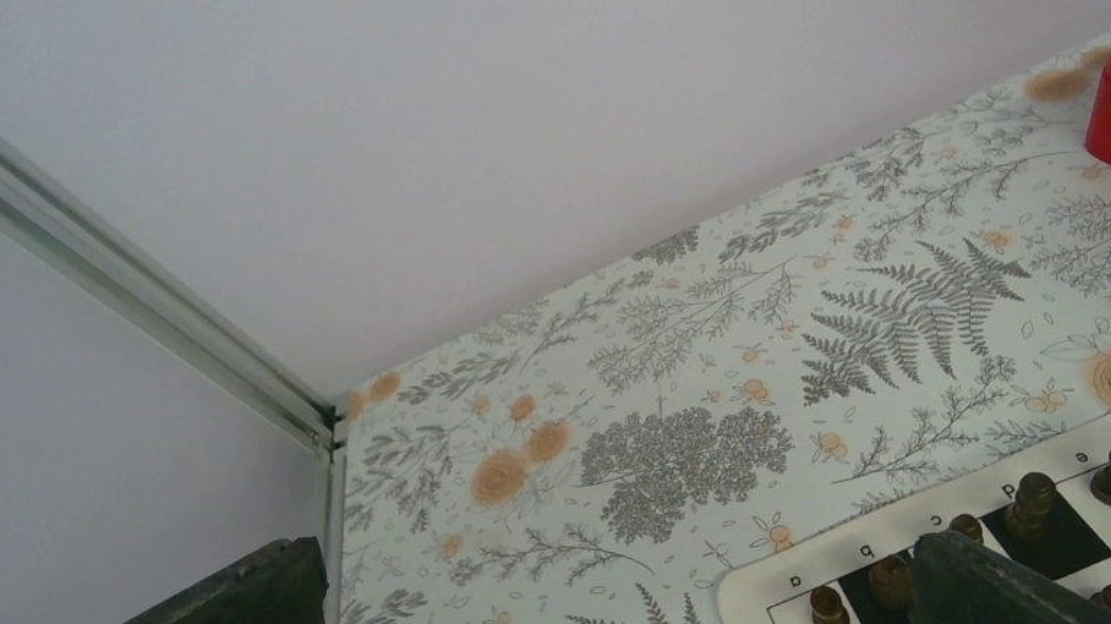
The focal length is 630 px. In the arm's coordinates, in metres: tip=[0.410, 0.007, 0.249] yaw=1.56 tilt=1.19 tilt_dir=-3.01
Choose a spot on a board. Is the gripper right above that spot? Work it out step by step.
Board: at (1107, 545)
Spot straight below the gripper: below the image
Gap right in the image ≈ 0.147 m
Gap up in the image ≈ 0.081 m
Image right, in the arm's axes = (cos(yaw), sin(yaw)) = (cos(1.56), sin(1.56)) = (0.011, 1.000)
Image up, in the arm's axes = (-sin(yaw), cos(yaw)) = (-1.000, 0.011)
Move = gap right · image right + gap up · image up = 0.147 · (0.011, 1.000) + 0.081 · (-1.000, 0.011) = (-0.079, 0.148) m
Target = tip + move = (0.410, 0.007) + (-0.079, 0.148) = (0.331, 0.155) m
Distance to move = √((-0.079)² + 0.148²) = 0.168 m
Lined up (within 0.02 m)? 0.168 ≥ 0.02, so no
